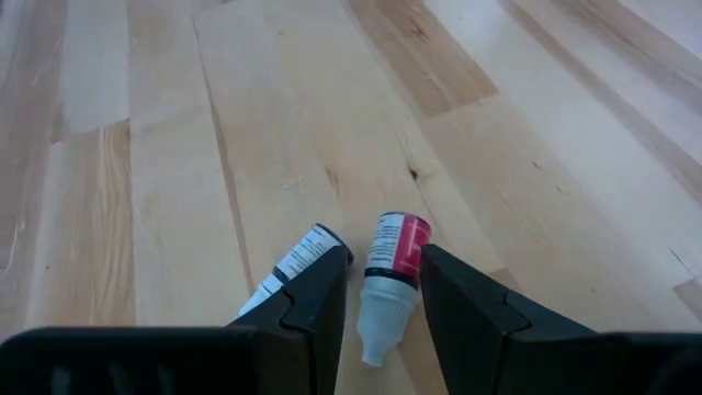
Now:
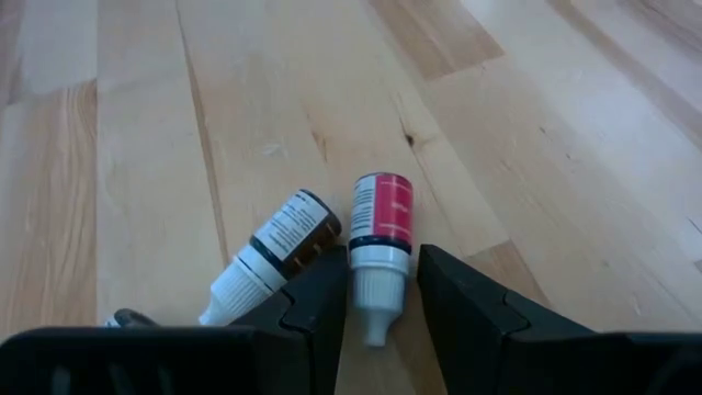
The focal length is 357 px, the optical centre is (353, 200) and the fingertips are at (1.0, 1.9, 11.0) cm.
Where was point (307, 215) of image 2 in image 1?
[322, 247]
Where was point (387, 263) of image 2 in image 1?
[398, 297]
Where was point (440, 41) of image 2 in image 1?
[439, 79]
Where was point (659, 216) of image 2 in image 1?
[642, 246]
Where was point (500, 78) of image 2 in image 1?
[496, 115]
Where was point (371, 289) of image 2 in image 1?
[382, 318]
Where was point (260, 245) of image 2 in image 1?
[282, 275]
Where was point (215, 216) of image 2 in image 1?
[240, 247]
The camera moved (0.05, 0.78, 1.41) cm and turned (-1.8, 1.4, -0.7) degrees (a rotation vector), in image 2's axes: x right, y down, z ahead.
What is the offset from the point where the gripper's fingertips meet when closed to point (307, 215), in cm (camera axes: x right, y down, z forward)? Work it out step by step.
In image 1: (322, 247)
Lens distortion: small
Without the rotation = (322, 247) rotated by (1.8, -1.4, 0.7) degrees = (313, 235)
Disparity in y = 235 - 215 = 20 px
Pixels from centre = 235 - 200 = 35 px
Depth = (focal length · move down - pixels from centre · move ahead) / disparity = (357 · 0.78 - 35 · 1.41) / 20 = (278.46 - 49.35) / 20 = 229.11 / 20 = 11.5 cm
Right of the camera = (x - centre x) · depth / focal length = (307 - 353) · 11.5 / 357 = -1.5 cm
Down from the camera = (y - centre y) · depth / focal length = (215 - 200) · 11.5 / 357 = 0.5 cm
From the fingertips = (right, down, depth) - fingertips = (-1.5, 0.5, 11.5) - (1.0, 1.9, 11.0) = (-2.5, -1.4, 0.5) cm
Between the fingers? maybe
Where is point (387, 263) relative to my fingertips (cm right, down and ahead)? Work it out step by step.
In image 1: (398, 297)
Lens distortion: small, but there's too little parallax to triangulate reliably
Estimated depth ≈ 9.5 cm
Right of the camera = (x - centre x) · depth / focal length = (387 - 353) · 9.5 / 357 = 0.9 cm
Down from the camera = (y - centre y) · depth / focal length = (263 - 200) · 9.5 / 357 = 1.7 cm
From the fingertips = (right, down, depth) - fingertips = (0.9, 1.7, 9.5) - (1.0, 1.9, 11.0) = (-0.1, -0.2, -1.5) cm
Between the fingers? yes
